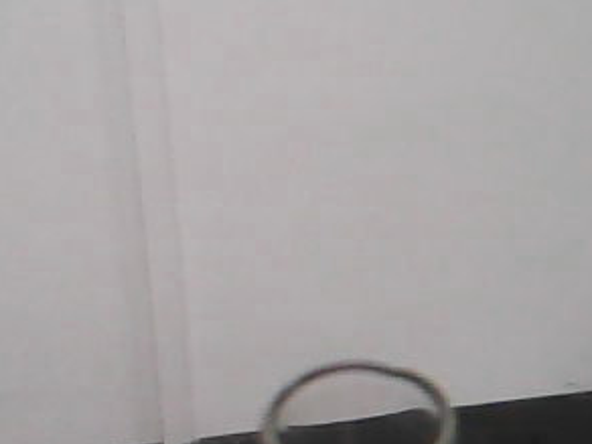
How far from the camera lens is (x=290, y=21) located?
0.77 meters

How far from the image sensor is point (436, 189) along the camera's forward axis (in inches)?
32.47

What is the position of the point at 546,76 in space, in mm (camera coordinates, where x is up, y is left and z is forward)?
(119, -204, 808)

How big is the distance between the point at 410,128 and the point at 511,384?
0.26m

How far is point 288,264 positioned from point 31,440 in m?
0.26

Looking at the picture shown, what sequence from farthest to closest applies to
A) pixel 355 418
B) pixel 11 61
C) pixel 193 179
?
pixel 193 179 > pixel 11 61 > pixel 355 418

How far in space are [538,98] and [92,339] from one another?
16.22 inches

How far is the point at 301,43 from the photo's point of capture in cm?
77.1

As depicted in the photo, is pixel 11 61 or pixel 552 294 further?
pixel 552 294

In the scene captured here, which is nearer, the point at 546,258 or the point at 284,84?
the point at 284,84

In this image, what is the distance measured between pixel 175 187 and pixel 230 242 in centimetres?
6.3

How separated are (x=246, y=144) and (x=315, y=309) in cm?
15.4

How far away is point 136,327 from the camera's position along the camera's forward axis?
82.1 cm

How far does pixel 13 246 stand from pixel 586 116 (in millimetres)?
472

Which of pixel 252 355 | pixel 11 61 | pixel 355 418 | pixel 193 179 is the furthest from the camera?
pixel 252 355

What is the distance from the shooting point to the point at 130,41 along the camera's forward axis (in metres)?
0.75

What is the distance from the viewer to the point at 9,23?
2.409 feet

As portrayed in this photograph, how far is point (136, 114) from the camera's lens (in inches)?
30.18

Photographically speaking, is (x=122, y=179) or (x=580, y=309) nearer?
(x=122, y=179)

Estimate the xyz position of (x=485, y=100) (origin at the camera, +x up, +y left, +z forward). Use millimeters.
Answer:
(99, -154, 807)

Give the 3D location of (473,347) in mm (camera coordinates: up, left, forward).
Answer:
(-112, -158, 878)

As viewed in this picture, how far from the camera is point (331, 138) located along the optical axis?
798mm

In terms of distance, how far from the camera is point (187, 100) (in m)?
0.77
